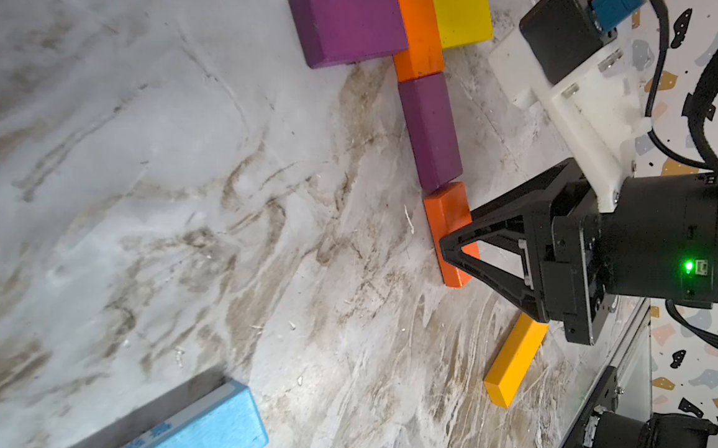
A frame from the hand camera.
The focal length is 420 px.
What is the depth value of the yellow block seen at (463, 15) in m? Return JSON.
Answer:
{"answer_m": 0.272}
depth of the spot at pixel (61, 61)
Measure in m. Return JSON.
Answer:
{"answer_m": 0.156}
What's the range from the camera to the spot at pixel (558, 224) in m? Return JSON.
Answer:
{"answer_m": 0.177}
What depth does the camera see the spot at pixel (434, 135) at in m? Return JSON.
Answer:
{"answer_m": 0.255}
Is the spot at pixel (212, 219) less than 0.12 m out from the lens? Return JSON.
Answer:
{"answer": false}
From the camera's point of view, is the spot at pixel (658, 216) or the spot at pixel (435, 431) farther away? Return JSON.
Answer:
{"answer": "spot at pixel (435, 431)"}
